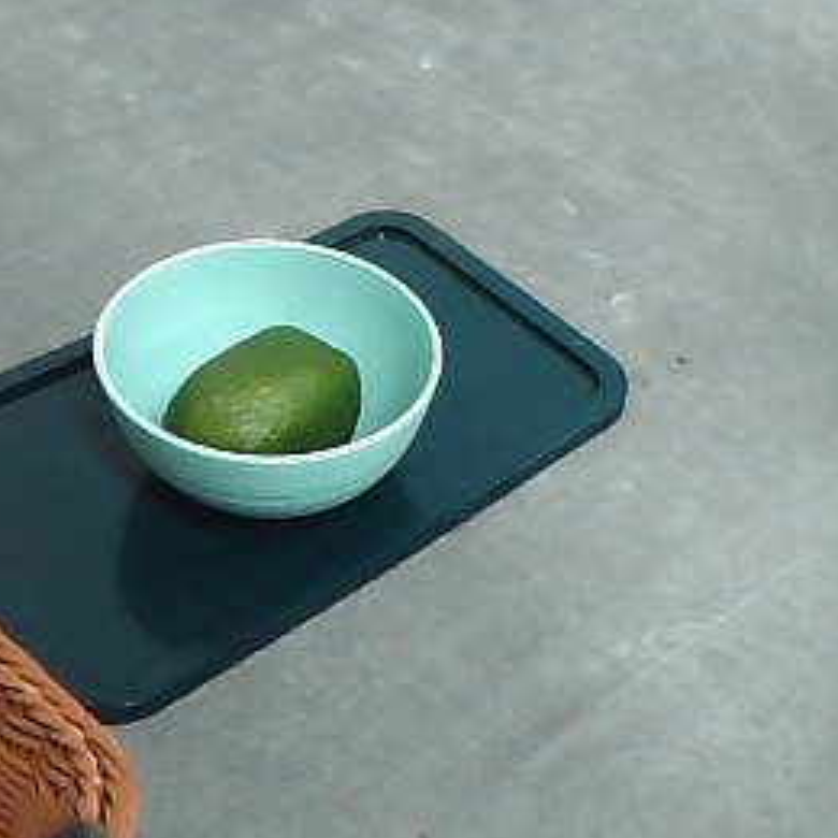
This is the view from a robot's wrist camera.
How wide is the bowl at pixel [188, 307], for grasping purposes?

Edge to edge, the bowl at pixel [188, 307] spans 115 millimeters.

